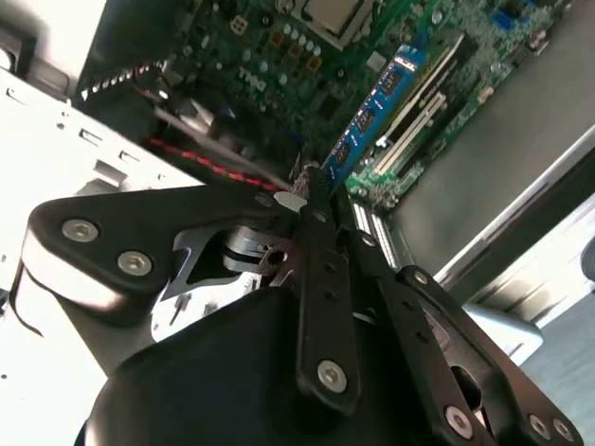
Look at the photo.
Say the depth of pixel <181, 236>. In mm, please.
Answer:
88 mm
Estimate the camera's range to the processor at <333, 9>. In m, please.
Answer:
0.292 m
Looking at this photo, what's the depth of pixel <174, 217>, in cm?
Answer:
9.0 cm
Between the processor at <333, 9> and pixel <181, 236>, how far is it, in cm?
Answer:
27.2 cm
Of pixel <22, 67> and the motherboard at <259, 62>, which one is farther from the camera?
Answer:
The motherboard at <259, 62>
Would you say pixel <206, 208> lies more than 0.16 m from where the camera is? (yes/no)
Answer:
No
